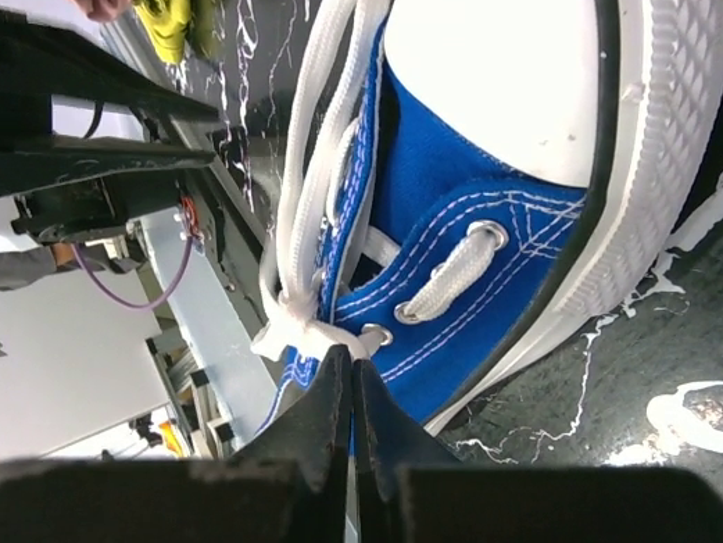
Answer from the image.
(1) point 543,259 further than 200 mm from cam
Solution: No
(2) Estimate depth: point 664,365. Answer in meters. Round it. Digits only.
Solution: 0.14
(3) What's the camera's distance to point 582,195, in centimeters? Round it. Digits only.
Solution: 11
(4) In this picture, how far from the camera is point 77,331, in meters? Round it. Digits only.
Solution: 2.34
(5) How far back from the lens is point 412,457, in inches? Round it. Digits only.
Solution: 3
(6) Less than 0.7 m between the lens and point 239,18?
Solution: Yes
